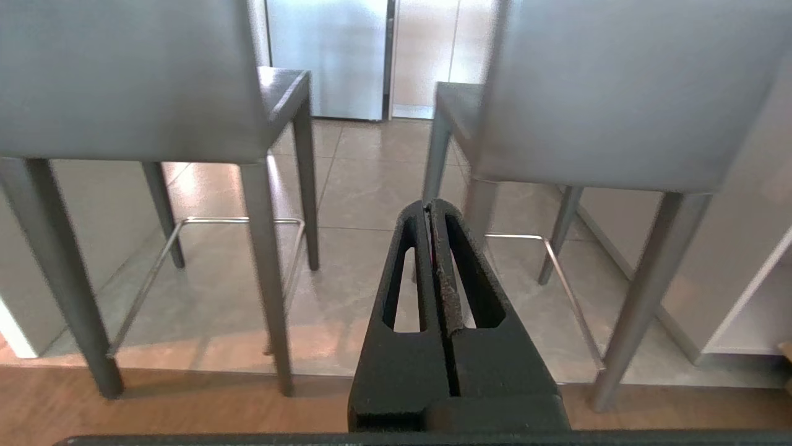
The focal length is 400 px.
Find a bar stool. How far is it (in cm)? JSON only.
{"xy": [133, 85], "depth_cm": 48.9}
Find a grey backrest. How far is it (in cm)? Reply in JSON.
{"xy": [628, 85], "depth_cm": 50.5}
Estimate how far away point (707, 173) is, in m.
0.573
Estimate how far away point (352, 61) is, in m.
2.164
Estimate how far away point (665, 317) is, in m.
1.068
